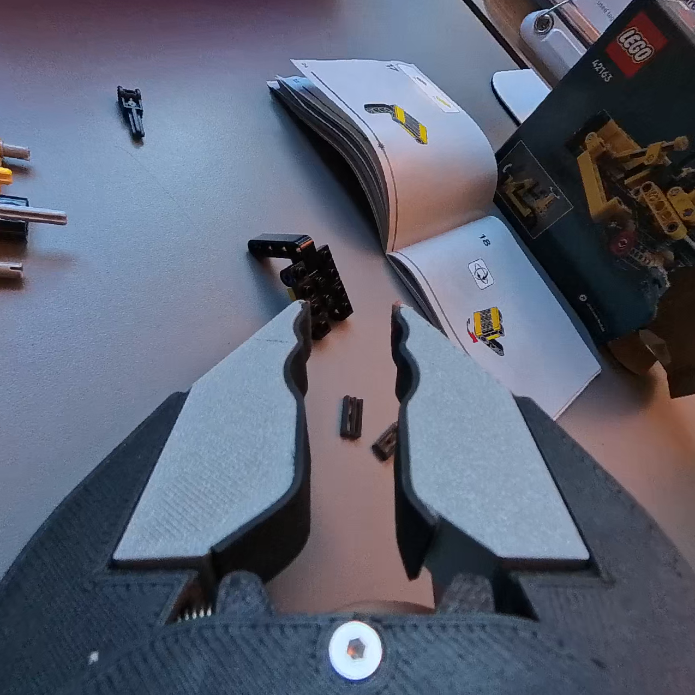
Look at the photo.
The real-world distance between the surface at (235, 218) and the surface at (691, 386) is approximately 0.285 metres.
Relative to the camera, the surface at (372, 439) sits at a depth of 0.178 metres.
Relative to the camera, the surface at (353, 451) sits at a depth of 0.172 metres.
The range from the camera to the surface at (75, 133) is 0.176 metres.
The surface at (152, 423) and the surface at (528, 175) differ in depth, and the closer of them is the surface at (152, 423).
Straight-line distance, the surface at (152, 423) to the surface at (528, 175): 0.269 metres.
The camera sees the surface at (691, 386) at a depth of 0.270 metres.
